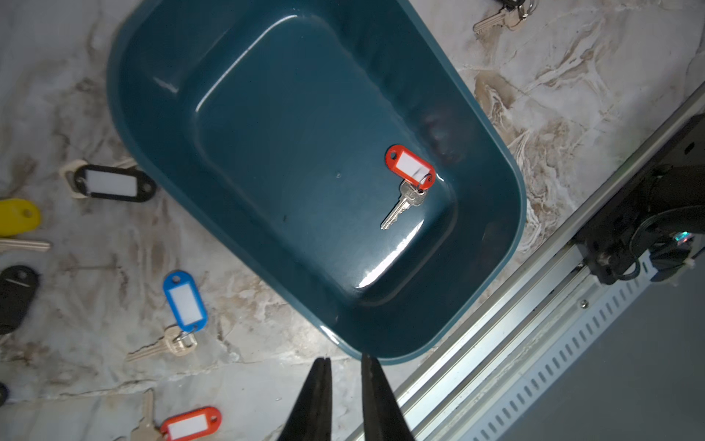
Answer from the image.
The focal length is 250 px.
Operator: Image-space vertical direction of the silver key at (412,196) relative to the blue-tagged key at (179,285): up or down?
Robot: Up
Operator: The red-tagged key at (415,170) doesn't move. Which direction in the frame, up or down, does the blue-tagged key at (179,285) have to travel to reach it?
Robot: Up
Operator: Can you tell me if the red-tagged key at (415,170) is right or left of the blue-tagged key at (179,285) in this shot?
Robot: Right
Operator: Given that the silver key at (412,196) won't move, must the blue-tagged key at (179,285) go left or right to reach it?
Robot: Right
